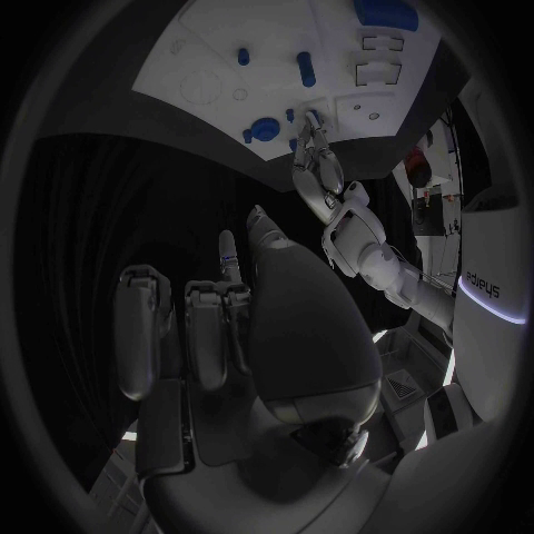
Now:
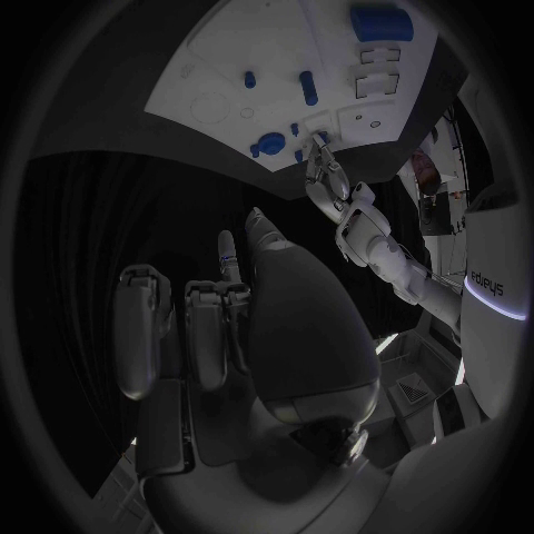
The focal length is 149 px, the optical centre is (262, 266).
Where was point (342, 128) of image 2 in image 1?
[339, 118]
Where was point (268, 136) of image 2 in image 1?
[262, 121]
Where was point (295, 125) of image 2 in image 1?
[290, 110]
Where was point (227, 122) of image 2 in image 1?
[219, 104]
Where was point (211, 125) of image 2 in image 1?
[202, 106]
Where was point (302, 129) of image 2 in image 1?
[297, 115]
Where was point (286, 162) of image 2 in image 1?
[280, 151]
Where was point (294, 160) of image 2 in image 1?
[288, 149]
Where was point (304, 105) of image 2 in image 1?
[301, 89]
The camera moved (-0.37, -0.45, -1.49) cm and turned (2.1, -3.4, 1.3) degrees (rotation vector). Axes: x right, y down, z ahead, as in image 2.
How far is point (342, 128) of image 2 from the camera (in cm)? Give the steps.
Same point in image 1: (339, 118)
Lens distortion: too large to triangulate
Depth by eye ≈ 23.8 cm
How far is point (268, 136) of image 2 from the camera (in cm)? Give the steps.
Same point in image 1: (262, 121)
Lens distortion: too large to triangulate
Depth by eye ≈ 26.8 cm
